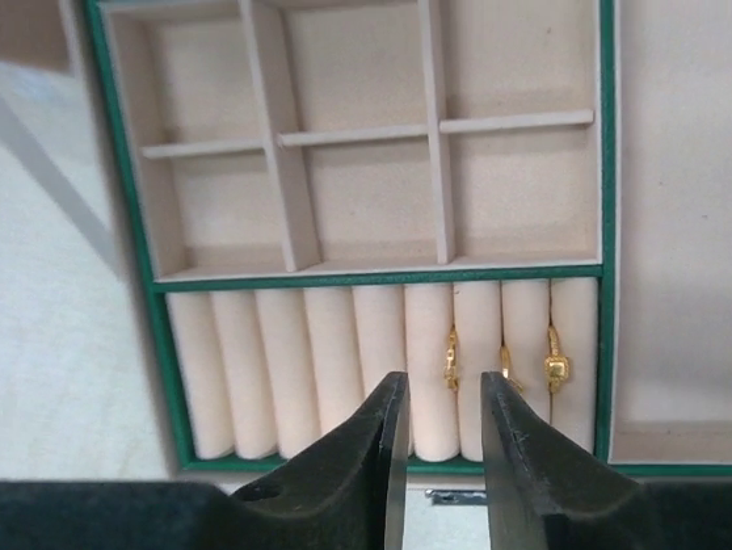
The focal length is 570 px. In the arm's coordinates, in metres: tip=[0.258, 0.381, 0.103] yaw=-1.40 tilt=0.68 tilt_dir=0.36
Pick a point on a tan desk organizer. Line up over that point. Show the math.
Tan desk organizer: at (491, 169)
Going straight down, the gripper lands at: (461, 348)
Offset right in the picture ≈ 0.008 m
Offset up in the picture ≈ 0.056 m
Picture right, in the arm's axes = (cos(yaw), sin(yaw)) = (cos(-1.40), sin(-1.40)) = (0.170, -0.985)
Picture up, in the arm's axes = (-sin(yaw), cos(yaw)) = (0.985, 0.170)
Move = offset right · picture right + offset up · picture up = 0.008 · (0.170, -0.985) + 0.056 · (0.985, 0.170) = (0.057, 0.002) m
Goal = tip + move = (0.258, 0.381) + (0.057, 0.002) = (0.315, 0.383) m
Length of the move = √(0.057² + 0.002²) = 0.057 m
Lined up before moving (within 0.02 m)? 0.057 ≥ 0.02, so no
